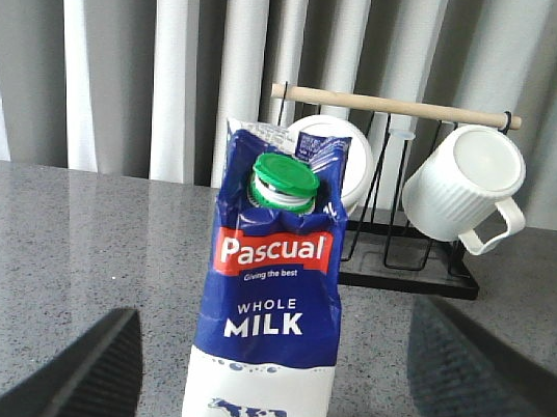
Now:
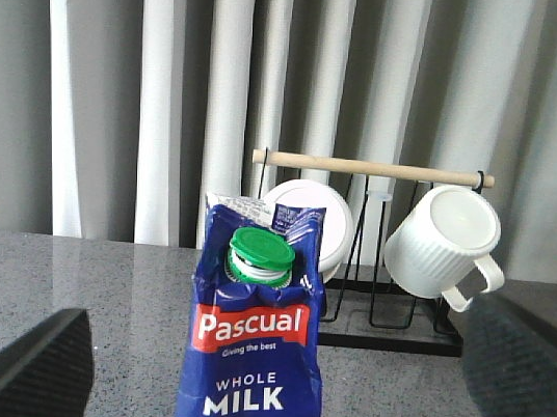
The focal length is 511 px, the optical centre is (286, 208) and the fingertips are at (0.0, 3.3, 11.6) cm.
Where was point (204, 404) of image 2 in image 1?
[225, 326]
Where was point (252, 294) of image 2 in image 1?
[276, 220]
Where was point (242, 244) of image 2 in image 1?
[266, 168]
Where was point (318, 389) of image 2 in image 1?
[337, 317]
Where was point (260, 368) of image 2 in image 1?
[280, 294]
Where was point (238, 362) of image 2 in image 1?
[259, 287]
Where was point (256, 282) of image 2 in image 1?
[279, 208]
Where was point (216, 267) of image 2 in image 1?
[239, 191]
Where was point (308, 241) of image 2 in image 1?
[332, 169]
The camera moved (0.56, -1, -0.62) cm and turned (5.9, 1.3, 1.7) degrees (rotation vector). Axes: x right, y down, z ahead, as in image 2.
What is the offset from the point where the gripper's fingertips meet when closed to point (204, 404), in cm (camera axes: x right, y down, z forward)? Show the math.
Match in image 1: (225, 326)
Lens distortion: small, but the shift is too small to rely on once the turn is undone
Depth by eye: about 22.1 cm
Right of the camera = (x - centre x) * depth / focal length = (204 - 286) * 22.1 / 511 = -3.5 cm
Down from the camera = (y - centre y) * depth / focal length = (404 - 208) * 22.1 / 511 = 8.5 cm
From the fingertips = (right, down, depth) - fingertips = (-3.5, 8.5, 22.1) - (0.0, 3.3, 11.6) = (-3.5, 5.2, 10.5) cm
Would the fingertips close on that exact spot? no
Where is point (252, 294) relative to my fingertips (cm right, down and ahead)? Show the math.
Match in image 1: (276, 220)
Lens distortion: small
With the camera's turn undone = (276, 220) rotated by (-5.9, -1.3, -1.7) degrees = (265, 273)
Disparity in y = 273 - 294 = -21 px
Pixels from centre = 273 - 208 = 65 px
Depth = (focal length * move down - pixels from centre * move ahead) / disparity = (511 * (-1) - 65 * (-0.62)) / (-21) = (-511 - (-40.3)) / (-21) = -470.7 / (-21) = 22.4 cm
Right of the camera = (x - centre x) * depth / focal length = (252 - 286) * 22.4 / 511 = -1.5 cm
Down from the camera = (y - centre y) * depth / focal length = (294 - 208) * 22.4 / 511 = 3.8 cm
From the fingertips = (right, down, depth) - fingertips = (-1.5, 3.8, 22.4) - (0.0, 3.3, 11.6) = (-1.5, 0.5, 10.8) cm
Would the fingertips close on that exact spot? no
